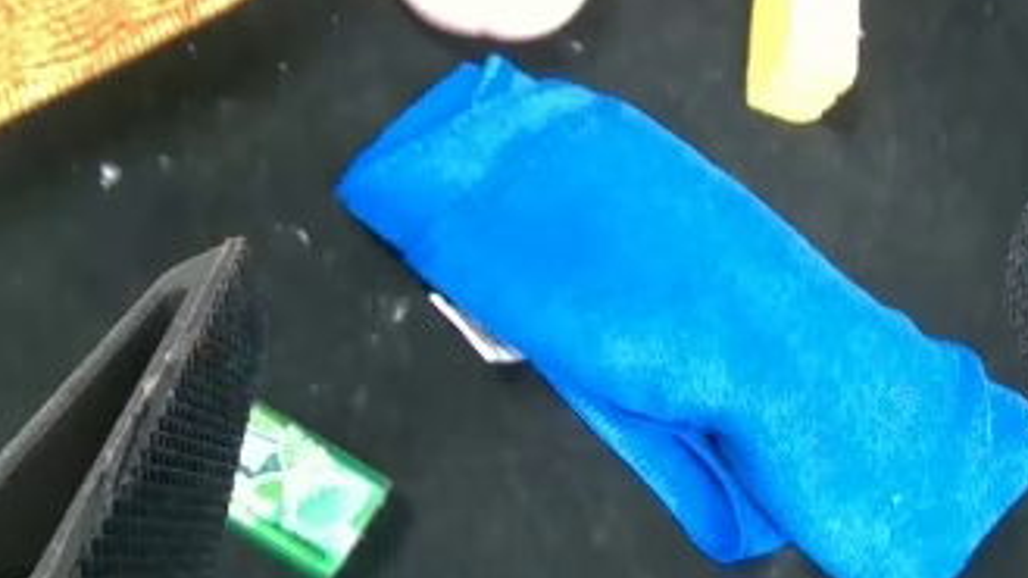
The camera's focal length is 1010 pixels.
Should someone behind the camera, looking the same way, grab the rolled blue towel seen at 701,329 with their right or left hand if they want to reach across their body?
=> left
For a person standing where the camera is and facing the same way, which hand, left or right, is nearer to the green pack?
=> left
